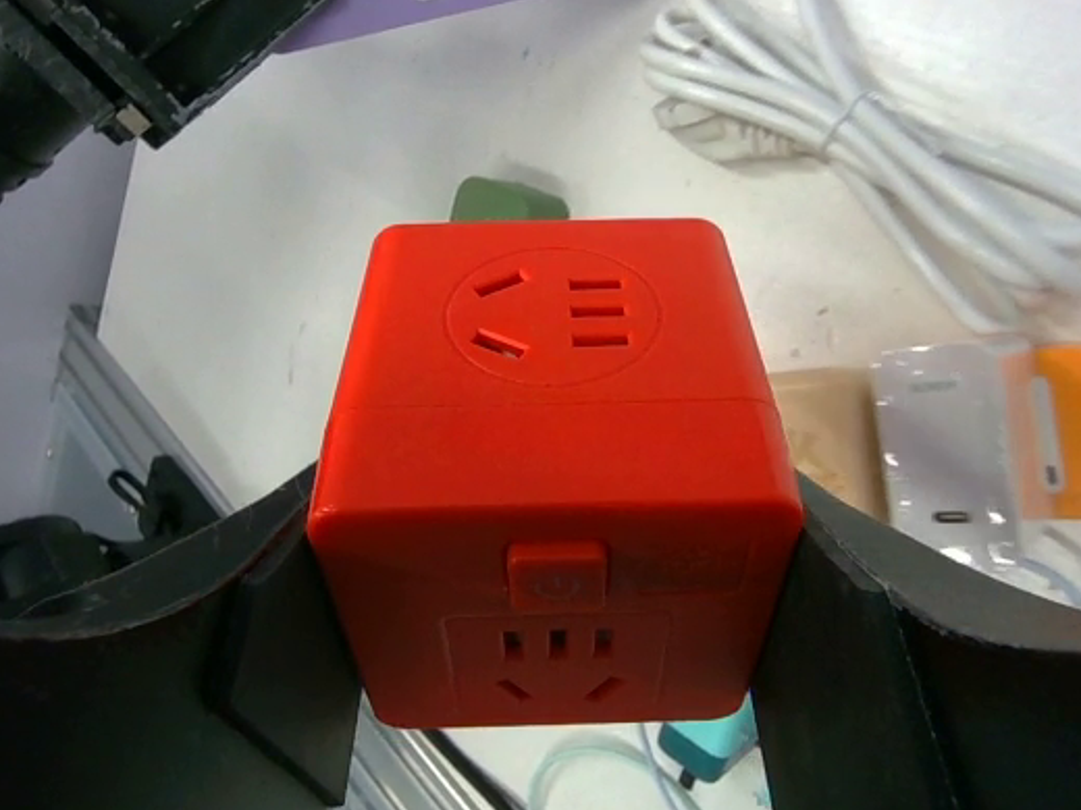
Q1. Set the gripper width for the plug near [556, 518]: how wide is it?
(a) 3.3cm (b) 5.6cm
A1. b

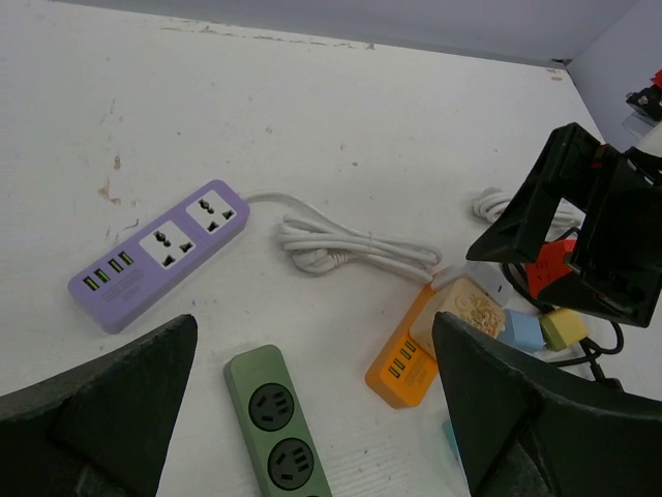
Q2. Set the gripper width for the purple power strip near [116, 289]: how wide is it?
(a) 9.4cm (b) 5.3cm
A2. b

